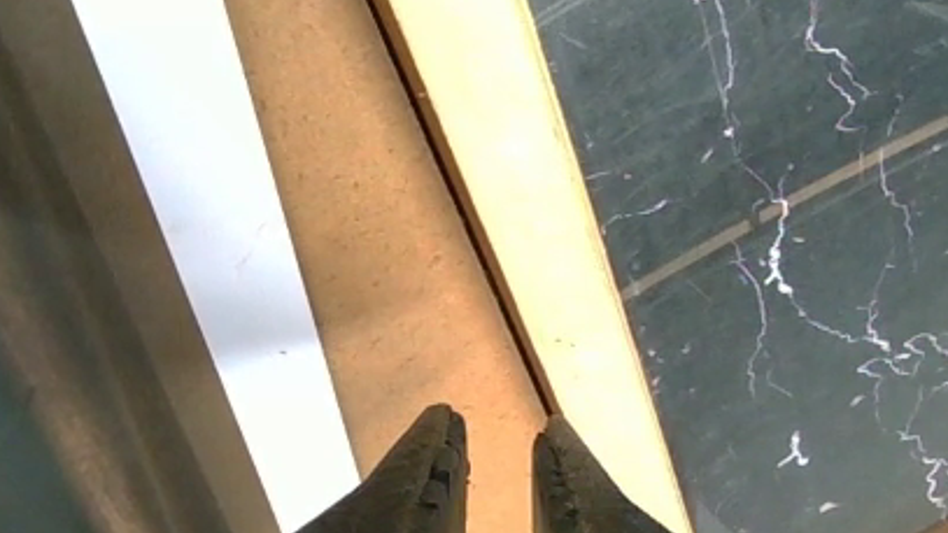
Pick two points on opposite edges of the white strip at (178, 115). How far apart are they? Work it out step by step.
Physical size: about 1.7 cm
Edges: (126, 136), (248, 88)
Size in the image = sqrt((248 - 126)^2 + (136 - 88)^2) = 131 px
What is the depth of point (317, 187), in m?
0.147
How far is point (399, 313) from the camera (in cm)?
16.8
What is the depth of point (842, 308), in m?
0.223
